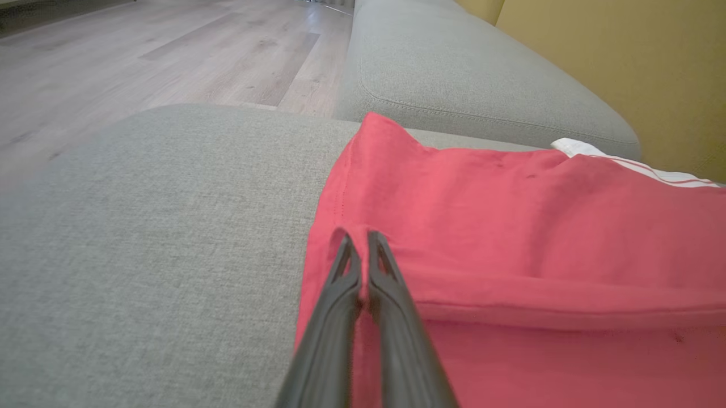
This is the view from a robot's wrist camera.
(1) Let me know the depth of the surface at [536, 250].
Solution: Roughly 15.9 centimeters.
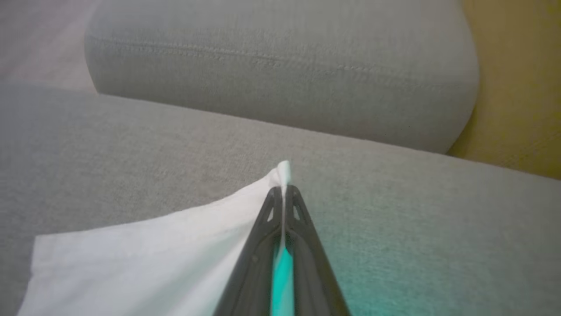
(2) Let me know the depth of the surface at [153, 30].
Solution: Roughly 22.7 centimeters.
